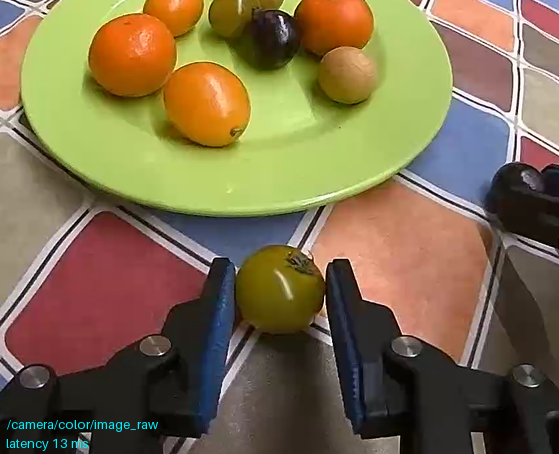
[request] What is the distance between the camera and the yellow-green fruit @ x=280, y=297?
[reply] About 11.4 cm.
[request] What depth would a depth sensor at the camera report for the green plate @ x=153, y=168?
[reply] About 13.9 cm.
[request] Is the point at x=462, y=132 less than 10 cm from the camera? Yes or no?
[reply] No.
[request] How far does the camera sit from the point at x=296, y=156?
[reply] About 15.0 cm.
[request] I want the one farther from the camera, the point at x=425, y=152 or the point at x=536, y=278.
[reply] The point at x=425, y=152.
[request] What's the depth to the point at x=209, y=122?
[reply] About 14.2 cm.
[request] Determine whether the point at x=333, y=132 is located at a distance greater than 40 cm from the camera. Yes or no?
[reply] No.
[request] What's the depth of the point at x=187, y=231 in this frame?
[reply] About 14.6 cm.
